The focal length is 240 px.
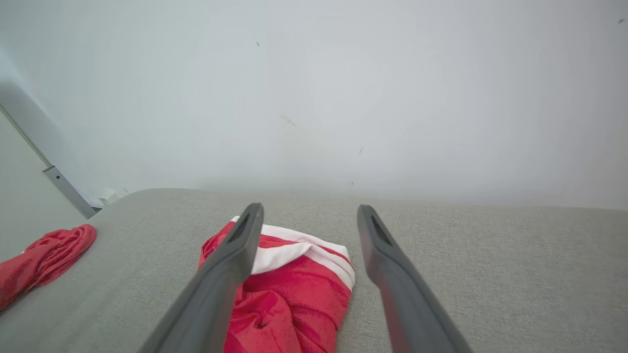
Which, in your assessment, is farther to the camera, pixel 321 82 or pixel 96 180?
pixel 96 180

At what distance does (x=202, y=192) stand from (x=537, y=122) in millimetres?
650

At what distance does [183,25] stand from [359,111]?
41.7 centimetres

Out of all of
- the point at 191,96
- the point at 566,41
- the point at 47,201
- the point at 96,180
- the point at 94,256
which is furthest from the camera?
the point at 96,180

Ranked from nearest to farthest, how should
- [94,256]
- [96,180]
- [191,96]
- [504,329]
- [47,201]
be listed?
[504,329] → [94,256] → [191,96] → [47,201] → [96,180]

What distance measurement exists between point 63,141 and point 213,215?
105.1 centimetres

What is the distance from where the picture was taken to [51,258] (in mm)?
375

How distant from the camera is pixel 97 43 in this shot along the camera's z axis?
608 millimetres

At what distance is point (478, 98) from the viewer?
40.7 cm

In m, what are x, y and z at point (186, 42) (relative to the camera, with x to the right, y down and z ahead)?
(-0.279, -0.296, 0.525)

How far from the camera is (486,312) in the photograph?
0.21 metres

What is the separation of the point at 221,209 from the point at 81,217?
1.00 m

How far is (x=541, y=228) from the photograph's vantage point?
285 millimetres

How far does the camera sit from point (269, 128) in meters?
0.59

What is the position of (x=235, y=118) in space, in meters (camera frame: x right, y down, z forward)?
(-0.193, -0.144, 0.602)

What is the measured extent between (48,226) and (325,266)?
1.24m

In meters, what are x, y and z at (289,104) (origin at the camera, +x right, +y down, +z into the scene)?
(-0.051, -0.158, 0.530)

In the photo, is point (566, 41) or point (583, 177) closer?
point (566, 41)

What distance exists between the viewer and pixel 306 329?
19.8 centimetres

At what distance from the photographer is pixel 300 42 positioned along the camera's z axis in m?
0.45

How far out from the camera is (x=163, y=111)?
2.202 feet

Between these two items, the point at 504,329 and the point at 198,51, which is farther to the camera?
the point at 198,51

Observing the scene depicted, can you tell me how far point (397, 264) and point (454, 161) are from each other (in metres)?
0.49
